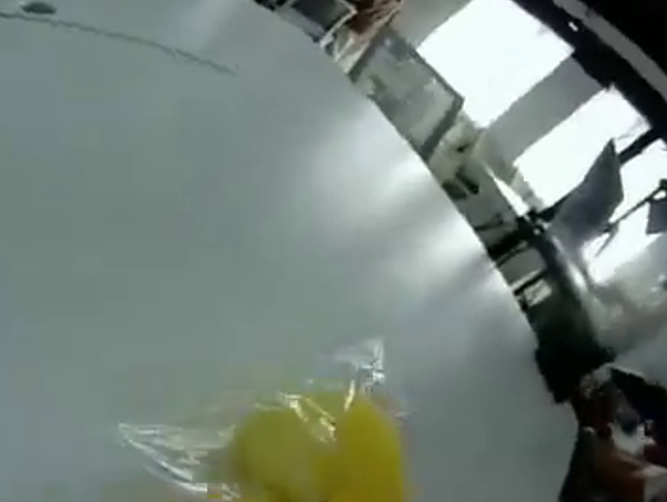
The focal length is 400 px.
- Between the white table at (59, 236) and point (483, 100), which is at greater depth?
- Farther: point (483, 100)
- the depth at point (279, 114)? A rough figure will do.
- The depth is 42 cm.
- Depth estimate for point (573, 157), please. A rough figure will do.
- Estimated at 293 cm.
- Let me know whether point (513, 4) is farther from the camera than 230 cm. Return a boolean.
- True
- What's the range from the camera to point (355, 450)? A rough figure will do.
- Around 11 cm.
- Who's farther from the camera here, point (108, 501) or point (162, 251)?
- Point (162, 251) is further.
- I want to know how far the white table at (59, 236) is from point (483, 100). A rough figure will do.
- 391 cm or so.
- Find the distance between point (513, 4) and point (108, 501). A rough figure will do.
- Estimated: 451 cm.
